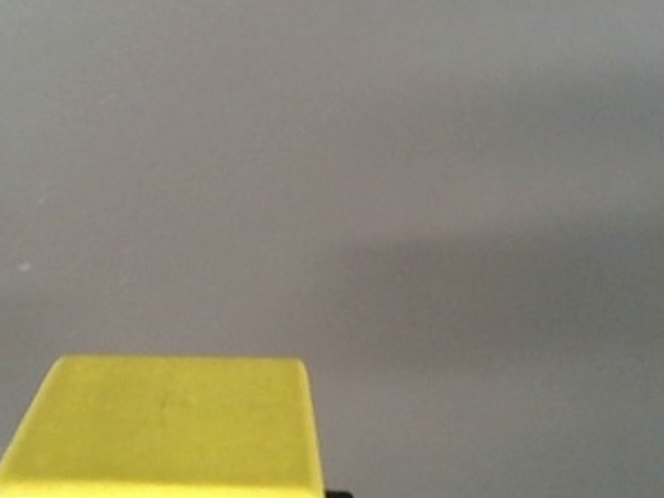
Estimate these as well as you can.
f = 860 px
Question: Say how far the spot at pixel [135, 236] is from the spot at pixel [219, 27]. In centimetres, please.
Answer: 9.5 cm

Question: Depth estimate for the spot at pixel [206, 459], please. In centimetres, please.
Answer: 13.5 cm

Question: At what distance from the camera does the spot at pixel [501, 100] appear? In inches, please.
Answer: 14.1 in

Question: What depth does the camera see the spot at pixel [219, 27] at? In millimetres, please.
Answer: 337 mm

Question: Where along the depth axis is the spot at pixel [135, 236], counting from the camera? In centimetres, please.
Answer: 35.9 cm

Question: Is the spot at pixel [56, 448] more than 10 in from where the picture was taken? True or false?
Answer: false

